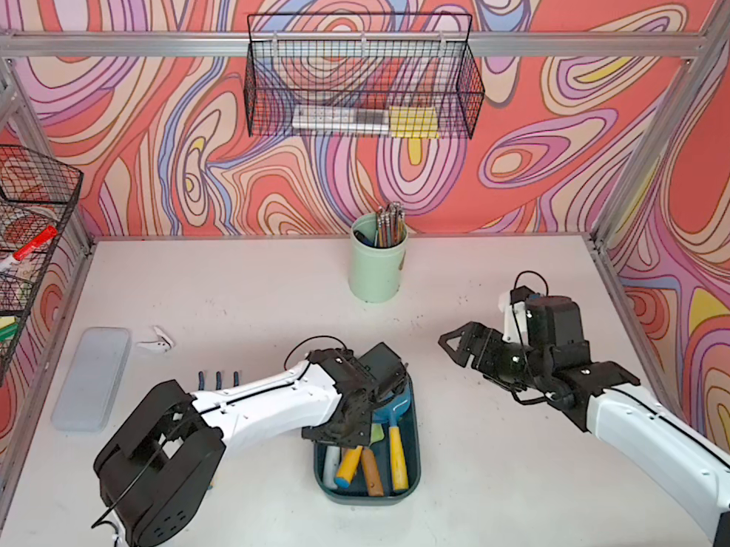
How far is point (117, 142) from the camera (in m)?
1.079
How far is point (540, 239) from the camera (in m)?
1.276
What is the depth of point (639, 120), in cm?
104.9
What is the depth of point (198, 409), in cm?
50.3
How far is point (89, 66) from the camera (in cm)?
96.0
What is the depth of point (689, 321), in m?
0.987
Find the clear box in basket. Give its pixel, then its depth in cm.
(362, 119), 83.5 cm
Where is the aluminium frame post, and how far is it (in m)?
(663, 137), 1.046 m
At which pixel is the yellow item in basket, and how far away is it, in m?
(418, 121), 0.936 m
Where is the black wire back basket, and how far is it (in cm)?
(357, 75), 99.0 cm
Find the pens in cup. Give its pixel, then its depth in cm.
(389, 226), 102.5 cm
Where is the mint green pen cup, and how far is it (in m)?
(378, 241), 1.063 m
